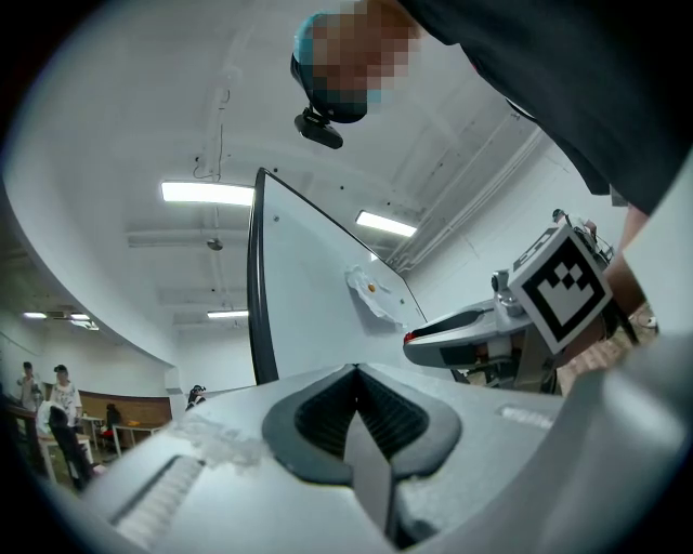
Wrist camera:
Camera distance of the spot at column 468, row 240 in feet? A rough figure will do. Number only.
10
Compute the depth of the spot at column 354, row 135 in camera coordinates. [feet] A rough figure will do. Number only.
6
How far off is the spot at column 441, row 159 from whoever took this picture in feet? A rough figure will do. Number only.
8
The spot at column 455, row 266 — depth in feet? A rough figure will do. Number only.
10
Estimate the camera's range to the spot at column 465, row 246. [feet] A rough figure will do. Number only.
10
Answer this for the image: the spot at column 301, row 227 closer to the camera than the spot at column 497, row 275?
No.
